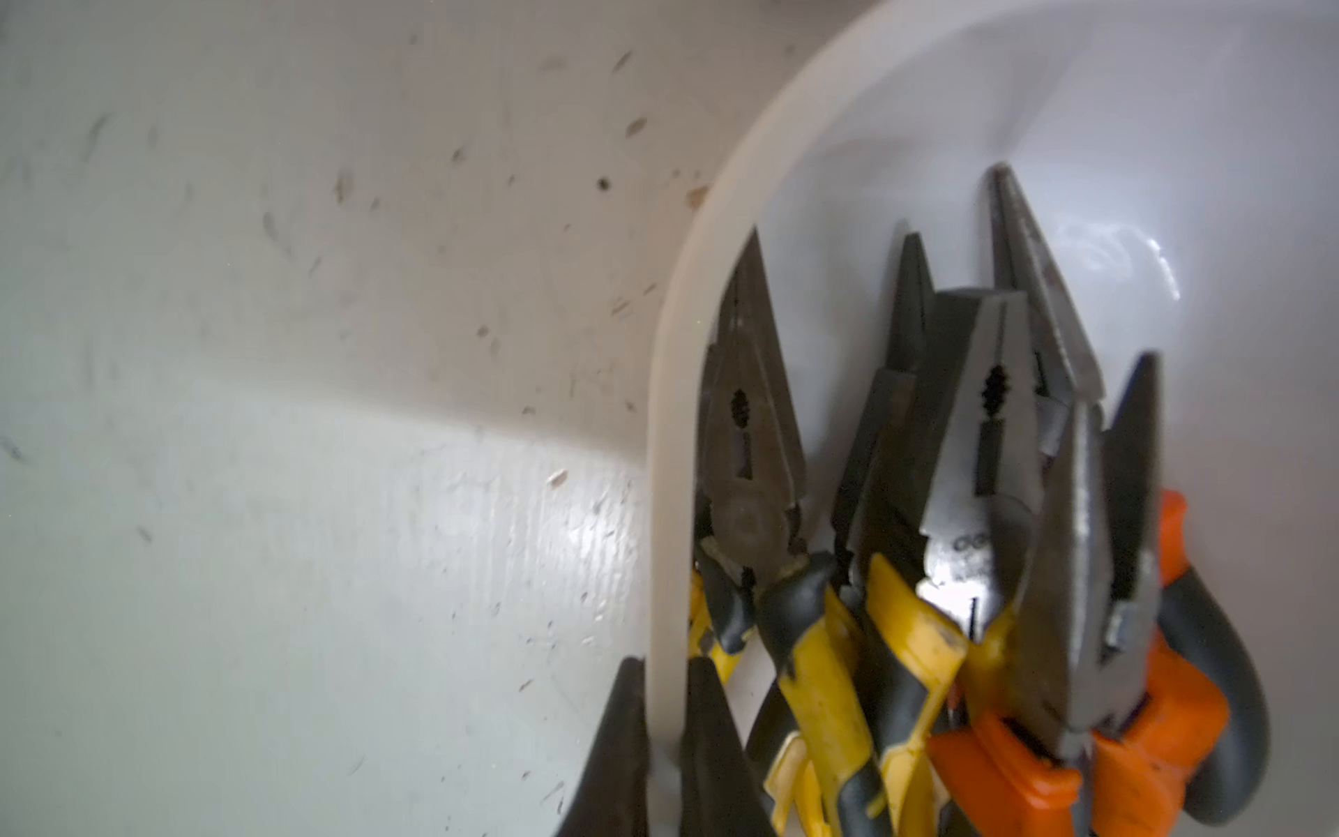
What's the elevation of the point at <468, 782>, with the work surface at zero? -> 0.0 centimeters.
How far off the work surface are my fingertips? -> 4.5 centimeters.
